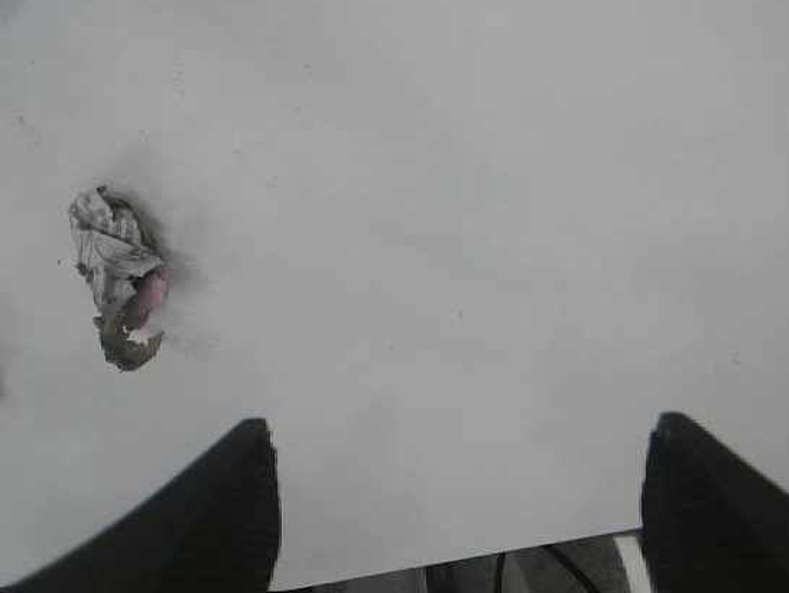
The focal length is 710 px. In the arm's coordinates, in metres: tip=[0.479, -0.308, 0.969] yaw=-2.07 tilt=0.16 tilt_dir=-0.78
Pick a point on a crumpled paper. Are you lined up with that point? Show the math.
Crumpled paper: at (116, 276)
Where the gripper would land: (431, 231)
Offset right in the picture ≈ -0.120 m
Offset up in the picture ≈ -0.012 m
Picture right, in the arm's axes = (cos(yaw), sin(yaw)) = (cos(-2.07), sin(-2.07)) = (-0.479, -0.878)
Picture up, in the arm's axes = (-sin(yaw), cos(yaw)) = (0.878, -0.479)
Move = offset right * picture right + offset up * picture up = -0.120 * (-0.479, -0.878) + (-0.012) * (0.878, -0.479) = (0.047, 0.111) m
Goal = tip + move = (0.479, -0.308) + (0.047, 0.111) = (0.526, -0.197) m
Distance to move = sqrt(0.047^2 + 0.111^2) = 0.121 m
Lined up (within 0.02 m)? 0.121 >= 0.02, so no
